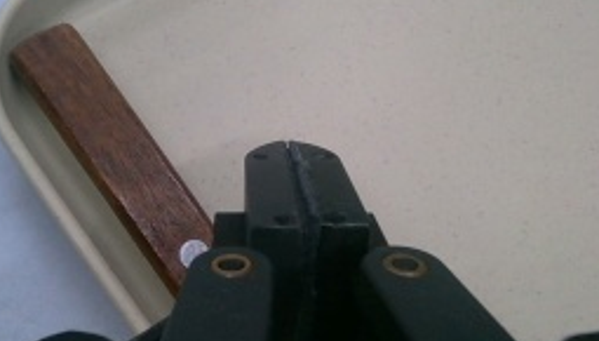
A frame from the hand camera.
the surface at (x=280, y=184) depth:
8.6 cm
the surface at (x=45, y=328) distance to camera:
9.9 cm
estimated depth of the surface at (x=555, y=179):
14.0 cm
